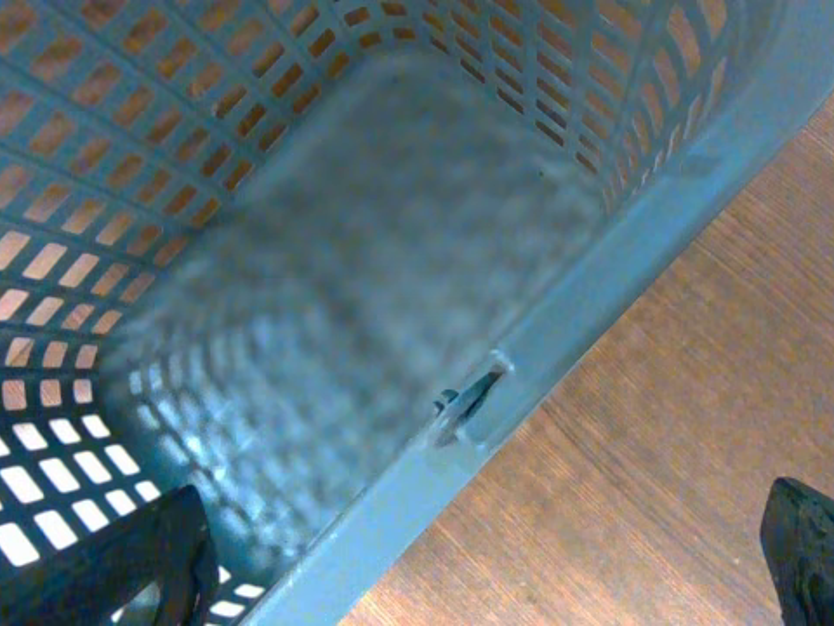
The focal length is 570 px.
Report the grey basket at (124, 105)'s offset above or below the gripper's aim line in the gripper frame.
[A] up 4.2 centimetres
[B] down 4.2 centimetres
A
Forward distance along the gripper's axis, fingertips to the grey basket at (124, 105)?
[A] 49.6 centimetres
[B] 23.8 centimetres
B
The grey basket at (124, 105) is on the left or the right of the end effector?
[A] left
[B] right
A
